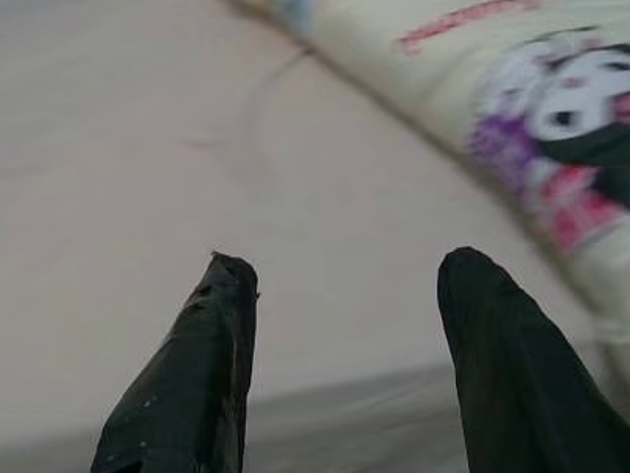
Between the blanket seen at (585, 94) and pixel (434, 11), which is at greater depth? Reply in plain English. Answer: Pixel (434, 11) is further.
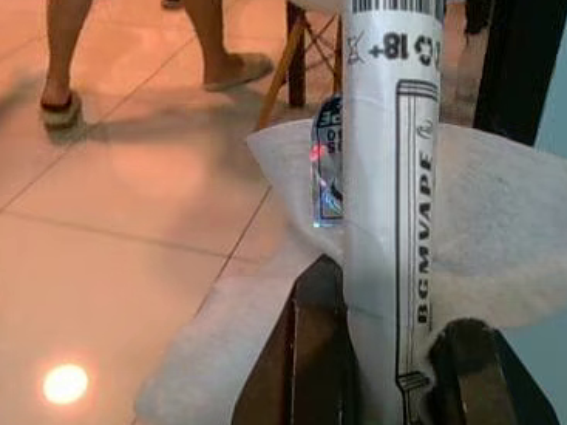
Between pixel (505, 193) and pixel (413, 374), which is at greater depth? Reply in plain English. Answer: Pixel (505, 193) is further.
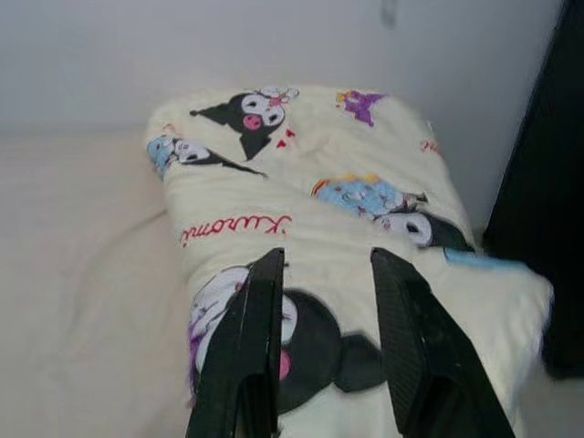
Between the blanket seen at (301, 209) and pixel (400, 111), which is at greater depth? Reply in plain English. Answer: Pixel (400, 111) is further.
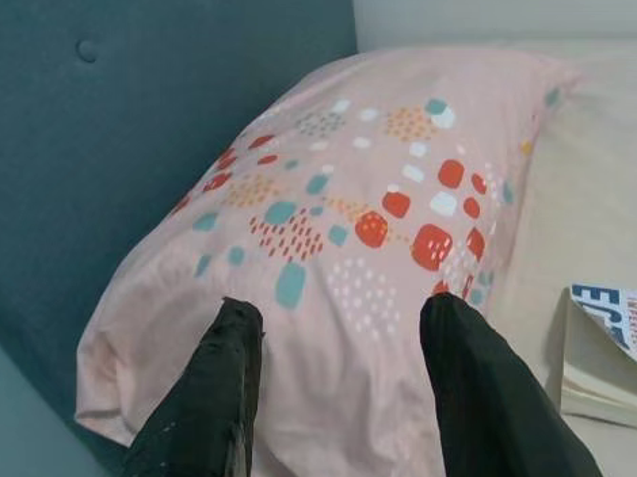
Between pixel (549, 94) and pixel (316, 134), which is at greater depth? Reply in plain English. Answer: Pixel (549, 94) is further.
